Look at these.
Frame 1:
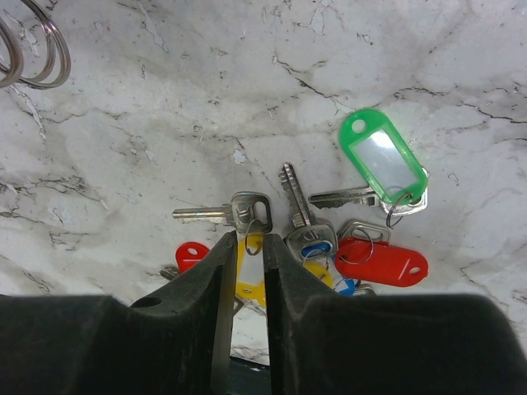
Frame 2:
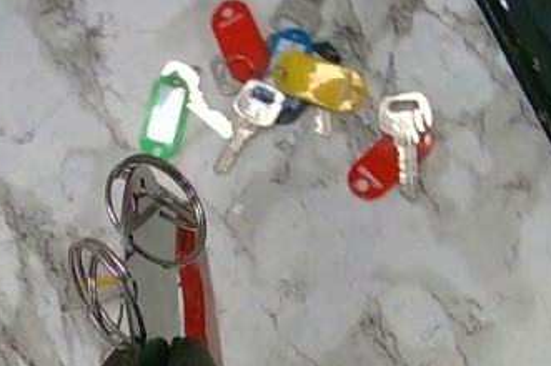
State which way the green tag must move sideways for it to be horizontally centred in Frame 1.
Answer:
Left
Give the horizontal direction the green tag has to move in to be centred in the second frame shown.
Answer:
Right
